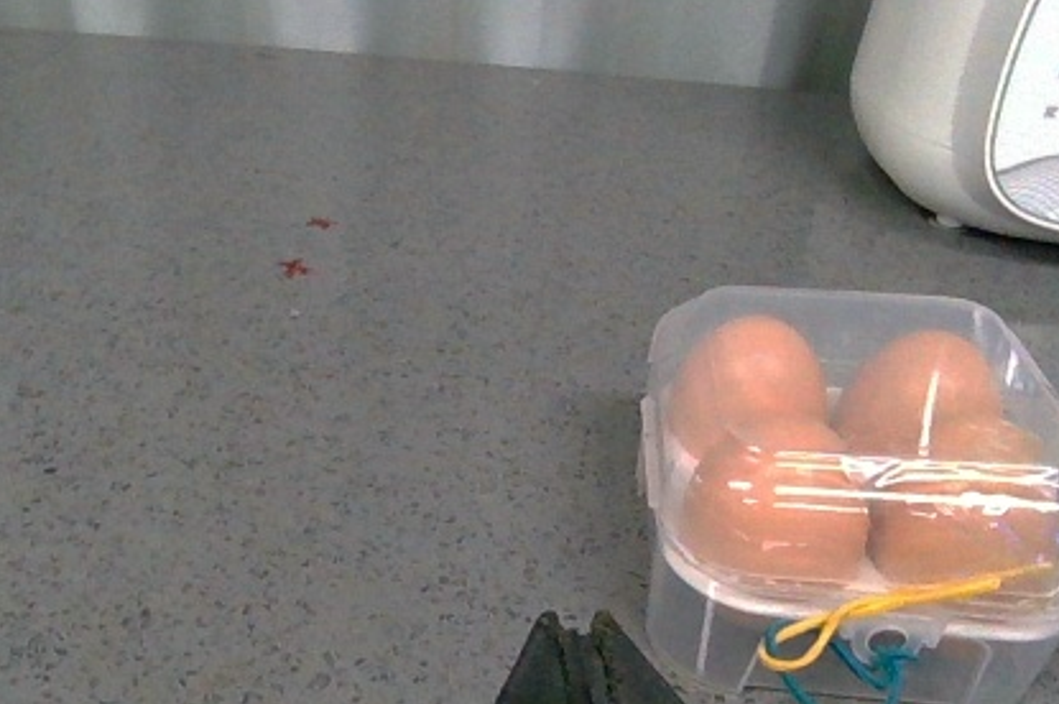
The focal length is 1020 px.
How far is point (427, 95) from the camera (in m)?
0.64
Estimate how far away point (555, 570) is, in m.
0.27
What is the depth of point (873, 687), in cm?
21.4
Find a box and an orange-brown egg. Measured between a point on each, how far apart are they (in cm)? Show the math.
Box: pixel (891, 452), depth ≈ 22.1 cm
Orange-brown egg: pixel (965, 511), depth ≈ 21.2 cm
Difference in the image plane ≈ 1.7 cm
Depth difference = 22.1 - 21.2 = 0.9 cm
Total distance = sqrt(difference in the image plane^2 + depth difference^2) = sqrt(1.7^2 + 0.9^2) = 1.9 cm
